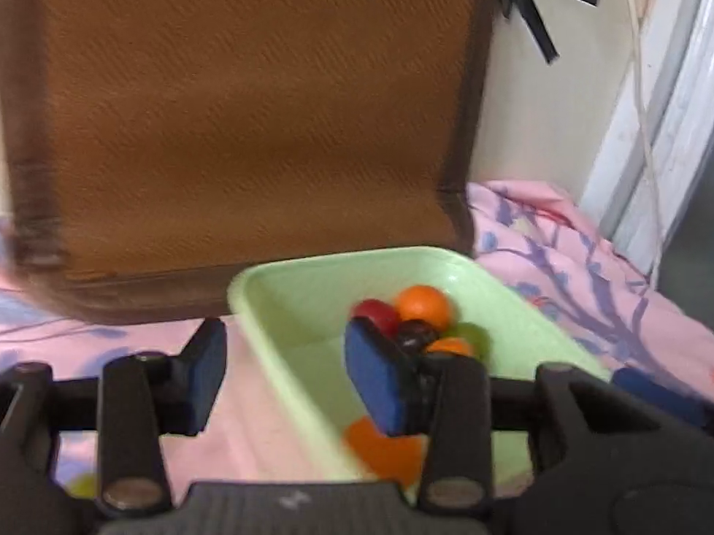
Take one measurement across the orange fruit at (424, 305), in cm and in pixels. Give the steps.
Real size ≈ 3.7 cm
Endpoints: (396, 297), (452, 314)
Apparent size = √((452 − 396)² + (314 − 297)²) = 59 px
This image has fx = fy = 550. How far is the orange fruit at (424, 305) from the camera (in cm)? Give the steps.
Depth = focal length × real size / apparent size = 550 × 3.7 / 59 = 34.5 cm
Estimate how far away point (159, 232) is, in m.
0.388
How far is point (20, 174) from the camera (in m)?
0.345
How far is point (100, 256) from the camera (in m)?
0.367
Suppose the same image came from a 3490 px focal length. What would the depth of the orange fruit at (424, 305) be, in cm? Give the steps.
Depth = focal length × real size / apparent size = 3490 × 3.7 / 59 = 218.9 cm
